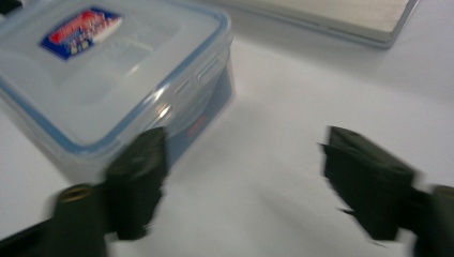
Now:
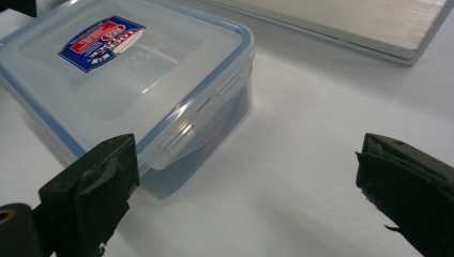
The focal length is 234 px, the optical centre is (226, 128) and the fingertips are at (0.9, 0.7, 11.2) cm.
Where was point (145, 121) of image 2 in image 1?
[124, 105]
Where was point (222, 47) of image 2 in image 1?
[199, 32]
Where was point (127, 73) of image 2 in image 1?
[106, 61]
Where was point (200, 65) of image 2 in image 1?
[178, 50]
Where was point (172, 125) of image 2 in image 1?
[150, 108]
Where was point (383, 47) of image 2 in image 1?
[361, 31]
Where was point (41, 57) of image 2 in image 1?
[20, 48]
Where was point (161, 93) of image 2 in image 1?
[138, 78]
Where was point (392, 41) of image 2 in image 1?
[369, 24]
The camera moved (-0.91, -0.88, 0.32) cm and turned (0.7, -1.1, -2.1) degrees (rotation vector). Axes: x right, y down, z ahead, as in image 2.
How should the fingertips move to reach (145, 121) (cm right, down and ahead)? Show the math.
In image 1: (124, 105)
Lens distortion: small
Corrected for the turn = (124, 105) rotated by (-0.7, 1.1, 2.1) degrees = (130, 104)
Parallax in y = 104 − 121 = -17 px
Pixels from centre = 104 − 128 = -24 px
Depth = (focal length × move down − pixels from centre × move ahead) ÷ parallax = (234 × (-0.88) − (-24) × 0.32) ÷ (-17) = (-205.92 − (-7.68)) ÷ (-17) = -198.24 ÷ (-17) = 11.7 cm
Right of the camera = (x − centre x) × depth ÷ focal length = (145 − 226) × 11.7 ÷ 234 = -4.0 cm
Down from the camera = (y − centre y) × depth ÷ focal length = (121 − 128) × 11.7 ÷ 234 = -0.3 cm
Offset = (right, down, depth) − fingertips = (-4.0, -0.3, 11.7) − (0.9, 0.7, 11.2) = (-4.9, -1.0, 0.5) cm
Is that point where the fingertips would close? maybe
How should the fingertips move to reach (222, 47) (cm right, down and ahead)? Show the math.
In image 1: (199, 32)
Lens distortion: small
Corrected for the turn = (199, 32) rotated by (-0.7, 1.1, 2.1) degrees = (207, 35)
Parallax in x = 207 − 222 = -15 px
Pixels from centre = 207 − 226 = -19 px
Depth = (focal length × move right − pixels from centre × move ahead) ÷ parallax = (234 × (-0.91) − (-19) × 0.32) ÷ (-15) = (-212.94 − (-6.08)) ÷ (-15) = -206.86 ÷ (-15) = 13.8 cm
Right of the camera = (x − centre x) × depth ÷ focal length = (222 − 226) × 13.8 ÷ 234 = -0.2 cm
Down from the camera = (y − centre y) × depth ÷ focal length = (47 − 128) × 13.8 ÷ 234 = -4.8 cm
Offset = (right, down, depth) − fingertips = (-0.2, -4.8, 13.8) − (0.9, 0.7, 11.2) = (-1.1, -5.5, 2.6) cm
Is that point where the fingertips would close? no
